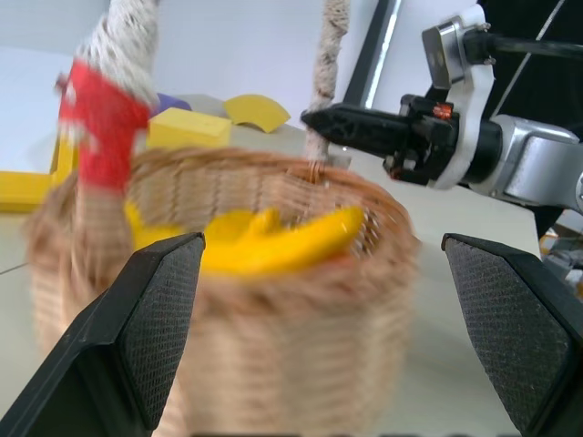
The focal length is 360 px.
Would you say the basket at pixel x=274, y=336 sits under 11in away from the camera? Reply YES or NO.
YES.
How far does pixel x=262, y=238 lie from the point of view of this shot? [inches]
8.8in.
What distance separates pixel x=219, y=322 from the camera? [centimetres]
12.0cm.
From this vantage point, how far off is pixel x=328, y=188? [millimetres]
254mm.
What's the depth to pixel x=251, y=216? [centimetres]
27.7cm.
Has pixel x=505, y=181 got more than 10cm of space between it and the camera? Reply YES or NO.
YES.
